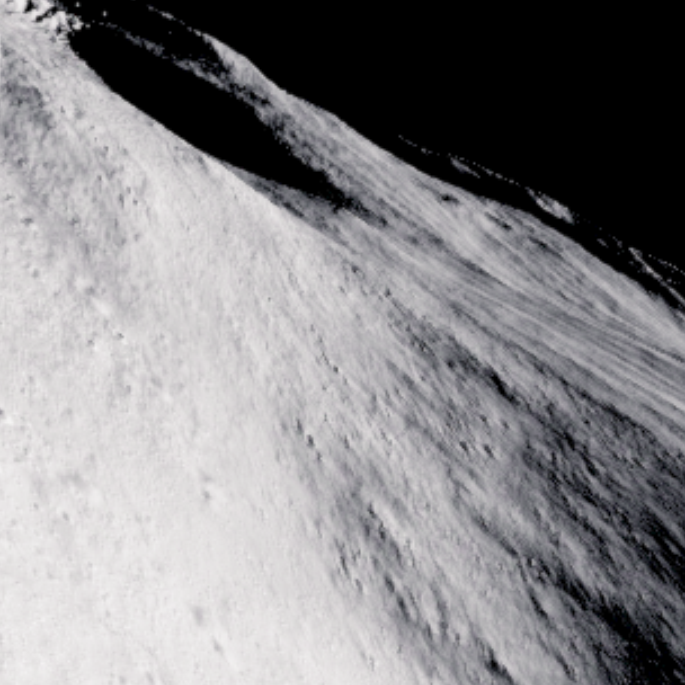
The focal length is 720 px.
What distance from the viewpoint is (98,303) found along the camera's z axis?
3032cm

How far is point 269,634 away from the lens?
72.3 ft

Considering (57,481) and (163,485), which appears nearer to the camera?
(57,481)

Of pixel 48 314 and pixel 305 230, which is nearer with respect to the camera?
pixel 48 314

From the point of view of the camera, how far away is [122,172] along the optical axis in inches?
1665

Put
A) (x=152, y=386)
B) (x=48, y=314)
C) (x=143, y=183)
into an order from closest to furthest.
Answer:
(x=48, y=314) < (x=152, y=386) < (x=143, y=183)

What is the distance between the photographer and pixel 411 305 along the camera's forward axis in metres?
80.1

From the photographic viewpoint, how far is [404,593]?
33880mm

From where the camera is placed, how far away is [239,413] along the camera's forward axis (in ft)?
113

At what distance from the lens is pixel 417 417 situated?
5282 centimetres

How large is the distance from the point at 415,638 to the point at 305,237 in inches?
1874

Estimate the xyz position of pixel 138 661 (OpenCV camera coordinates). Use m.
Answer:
(-4.16, 6.50, 14.13)

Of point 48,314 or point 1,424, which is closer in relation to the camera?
point 1,424

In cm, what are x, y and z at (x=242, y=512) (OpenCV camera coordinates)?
(-398, 673, 2782)

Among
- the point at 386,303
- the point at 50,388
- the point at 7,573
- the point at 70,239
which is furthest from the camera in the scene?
the point at 386,303

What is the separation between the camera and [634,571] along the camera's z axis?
169 ft

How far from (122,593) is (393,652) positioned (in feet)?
56.3

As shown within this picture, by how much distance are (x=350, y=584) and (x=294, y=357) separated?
1721 centimetres

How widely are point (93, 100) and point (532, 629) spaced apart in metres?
43.6

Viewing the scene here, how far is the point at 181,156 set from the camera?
55877mm

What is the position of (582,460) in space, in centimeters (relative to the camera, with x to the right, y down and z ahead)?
(2130, 1076, 6533)

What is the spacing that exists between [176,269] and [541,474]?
34.3m

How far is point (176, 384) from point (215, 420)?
7.79ft
